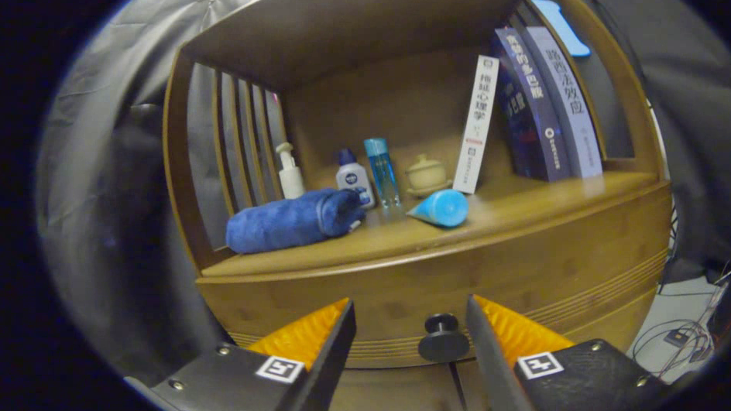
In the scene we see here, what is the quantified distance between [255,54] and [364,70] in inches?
10.59

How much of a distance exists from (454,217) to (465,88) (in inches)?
17.69

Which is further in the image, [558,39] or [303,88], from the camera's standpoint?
[303,88]

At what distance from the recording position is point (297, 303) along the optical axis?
205 mm

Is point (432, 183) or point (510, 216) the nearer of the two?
point (510, 216)

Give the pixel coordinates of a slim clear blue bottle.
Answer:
(382, 172)

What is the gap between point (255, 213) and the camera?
30.6 centimetres

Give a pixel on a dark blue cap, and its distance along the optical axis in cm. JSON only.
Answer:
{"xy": [347, 157], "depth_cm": 49.8}

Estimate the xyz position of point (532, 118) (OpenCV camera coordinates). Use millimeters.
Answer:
(215, -137, 264)

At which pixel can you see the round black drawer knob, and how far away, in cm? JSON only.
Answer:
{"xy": [444, 338], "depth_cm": 14.2}

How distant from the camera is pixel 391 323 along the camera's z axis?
0.615 feet

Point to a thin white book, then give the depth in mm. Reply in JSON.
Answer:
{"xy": [477, 124], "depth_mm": 330}

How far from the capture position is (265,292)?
0.21m

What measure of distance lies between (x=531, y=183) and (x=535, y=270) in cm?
20.0

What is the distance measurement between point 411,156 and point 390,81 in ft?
0.69

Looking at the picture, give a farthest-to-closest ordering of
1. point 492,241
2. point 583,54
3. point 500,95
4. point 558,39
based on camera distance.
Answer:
point 583,54, point 500,95, point 558,39, point 492,241

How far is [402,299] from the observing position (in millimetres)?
182

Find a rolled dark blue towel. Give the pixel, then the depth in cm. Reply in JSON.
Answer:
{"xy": [291, 220], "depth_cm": 28.3}

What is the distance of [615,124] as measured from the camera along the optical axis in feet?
1.49

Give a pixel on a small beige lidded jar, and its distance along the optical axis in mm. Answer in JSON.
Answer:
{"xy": [426, 174], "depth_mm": 430}

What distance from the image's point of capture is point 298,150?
583 mm

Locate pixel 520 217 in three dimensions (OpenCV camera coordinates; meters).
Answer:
(0.120, 0.011, 0.171)

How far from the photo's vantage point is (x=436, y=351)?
0.14 m
